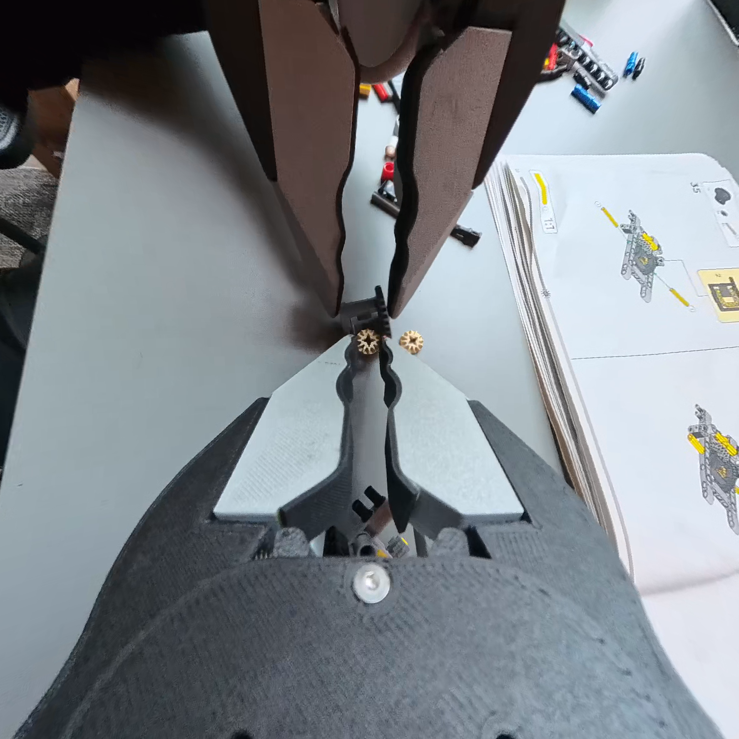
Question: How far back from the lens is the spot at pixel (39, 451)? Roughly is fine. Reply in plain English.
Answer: Somewhere near 13 cm.

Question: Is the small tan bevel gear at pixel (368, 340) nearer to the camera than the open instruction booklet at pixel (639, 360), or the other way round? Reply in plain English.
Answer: The small tan bevel gear, by the look of it.

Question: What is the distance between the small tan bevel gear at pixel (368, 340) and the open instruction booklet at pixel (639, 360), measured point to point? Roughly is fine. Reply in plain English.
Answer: 16 cm or so.

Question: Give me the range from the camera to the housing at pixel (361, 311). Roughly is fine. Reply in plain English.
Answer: Maybe 15 cm.

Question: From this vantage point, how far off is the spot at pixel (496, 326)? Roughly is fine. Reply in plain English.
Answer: 18 cm, roughly.

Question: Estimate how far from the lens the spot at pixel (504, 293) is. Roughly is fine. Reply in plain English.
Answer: I'd estimate 19 cm.

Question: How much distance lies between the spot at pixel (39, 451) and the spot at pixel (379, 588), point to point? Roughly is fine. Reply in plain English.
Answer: That's roughly 17 cm.

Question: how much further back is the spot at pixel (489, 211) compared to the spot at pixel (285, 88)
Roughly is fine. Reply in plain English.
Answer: Around 11 cm deeper.

